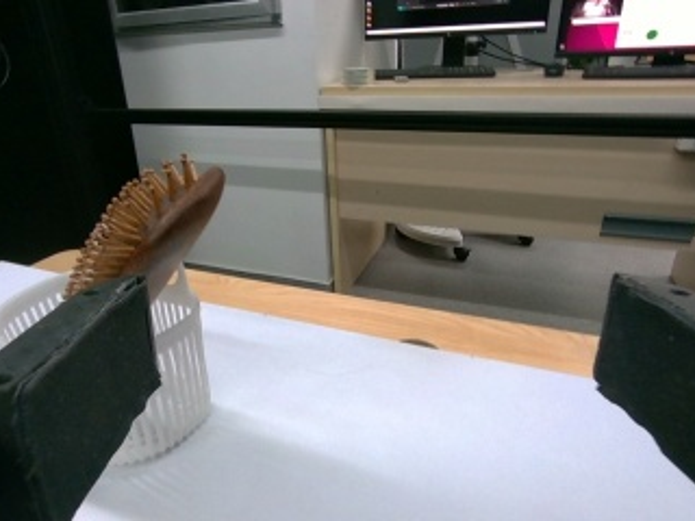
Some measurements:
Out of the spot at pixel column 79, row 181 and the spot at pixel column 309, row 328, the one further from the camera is the spot at pixel column 79, row 181.
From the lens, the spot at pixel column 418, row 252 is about 7 feet away.
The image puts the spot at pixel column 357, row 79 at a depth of 4 feet.
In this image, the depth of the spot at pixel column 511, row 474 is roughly 1 foot.
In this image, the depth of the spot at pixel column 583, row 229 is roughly 4 feet.
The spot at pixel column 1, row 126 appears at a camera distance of 4 feet.
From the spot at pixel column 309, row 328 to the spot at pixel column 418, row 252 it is 5 feet.
